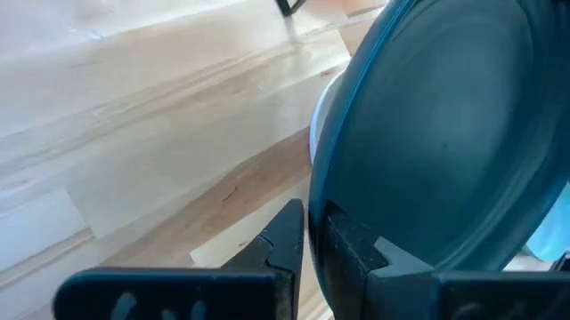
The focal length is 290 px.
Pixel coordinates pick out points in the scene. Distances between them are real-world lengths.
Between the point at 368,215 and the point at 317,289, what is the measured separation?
7.20 inches

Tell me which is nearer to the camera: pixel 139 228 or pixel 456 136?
pixel 456 136

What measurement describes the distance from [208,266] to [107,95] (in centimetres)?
15.5

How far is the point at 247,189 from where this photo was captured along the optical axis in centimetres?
25.8

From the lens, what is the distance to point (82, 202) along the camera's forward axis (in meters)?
0.203

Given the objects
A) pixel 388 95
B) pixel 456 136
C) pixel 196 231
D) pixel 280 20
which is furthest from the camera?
pixel 280 20

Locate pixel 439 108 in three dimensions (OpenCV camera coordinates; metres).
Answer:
(0.072, -0.025, 0.135)

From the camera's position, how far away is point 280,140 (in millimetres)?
278

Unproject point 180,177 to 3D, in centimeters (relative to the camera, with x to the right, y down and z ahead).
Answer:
(-8.6, 1.2, 23.4)

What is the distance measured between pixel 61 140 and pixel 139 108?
5.6cm

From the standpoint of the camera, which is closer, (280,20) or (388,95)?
(388,95)

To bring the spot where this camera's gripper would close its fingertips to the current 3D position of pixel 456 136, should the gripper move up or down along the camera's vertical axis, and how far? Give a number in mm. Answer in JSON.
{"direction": "up", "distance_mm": 33}

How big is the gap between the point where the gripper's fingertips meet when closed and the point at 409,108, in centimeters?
6.3

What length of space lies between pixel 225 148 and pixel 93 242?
12.0 cm

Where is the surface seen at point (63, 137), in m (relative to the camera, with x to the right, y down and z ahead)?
(-0.157, -0.018, 0.201)

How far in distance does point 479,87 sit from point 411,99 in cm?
4.8

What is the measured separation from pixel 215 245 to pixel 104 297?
21.6cm

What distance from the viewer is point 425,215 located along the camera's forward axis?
0.490ft

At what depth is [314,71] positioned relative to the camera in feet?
1.000

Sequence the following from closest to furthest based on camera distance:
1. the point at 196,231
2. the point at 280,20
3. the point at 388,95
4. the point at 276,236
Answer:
the point at 276,236
the point at 388,95
the point at 196,231
the point at 280,20

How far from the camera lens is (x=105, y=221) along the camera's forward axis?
0.681 ft

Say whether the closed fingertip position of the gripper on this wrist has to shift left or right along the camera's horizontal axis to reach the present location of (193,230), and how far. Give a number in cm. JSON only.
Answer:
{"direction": "left", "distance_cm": 8.6}

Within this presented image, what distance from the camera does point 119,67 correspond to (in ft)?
0.727

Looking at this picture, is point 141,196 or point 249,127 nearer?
point 141,196

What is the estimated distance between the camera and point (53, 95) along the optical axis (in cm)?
20.1

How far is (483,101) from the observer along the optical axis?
0.149 metres

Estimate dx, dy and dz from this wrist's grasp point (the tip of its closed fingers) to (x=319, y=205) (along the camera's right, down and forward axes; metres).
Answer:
(0.001, -0.005, -0.013)
